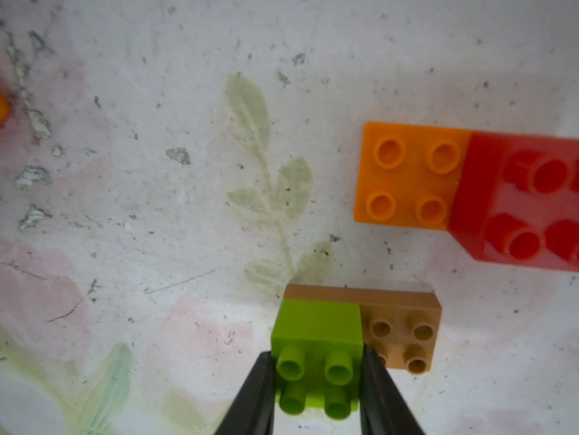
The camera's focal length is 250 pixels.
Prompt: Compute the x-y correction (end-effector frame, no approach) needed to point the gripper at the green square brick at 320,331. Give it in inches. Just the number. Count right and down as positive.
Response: +0.1, -0.6

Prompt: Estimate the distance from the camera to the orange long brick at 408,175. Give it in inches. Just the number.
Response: 3.2

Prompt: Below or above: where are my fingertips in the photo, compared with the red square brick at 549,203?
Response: below

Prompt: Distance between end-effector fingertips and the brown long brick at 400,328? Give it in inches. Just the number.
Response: 1.5

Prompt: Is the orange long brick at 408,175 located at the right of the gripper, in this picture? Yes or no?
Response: yes

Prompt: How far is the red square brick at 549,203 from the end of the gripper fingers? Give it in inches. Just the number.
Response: 3.4

